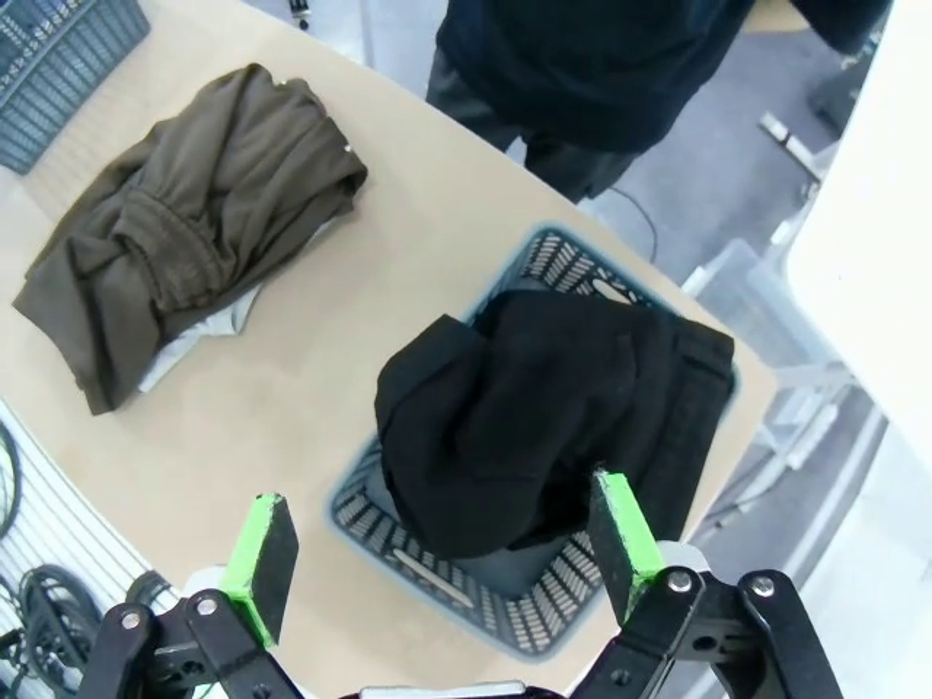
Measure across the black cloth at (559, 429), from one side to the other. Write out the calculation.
True size ≈ 19.5 cm
Edge pixels: (546, 291), (569, 532)
Size in pixels = √((569 − 546)² + (532 − 291)²) = 242 px
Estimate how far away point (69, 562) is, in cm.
60.8
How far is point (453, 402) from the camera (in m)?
0.359
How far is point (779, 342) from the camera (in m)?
1.469
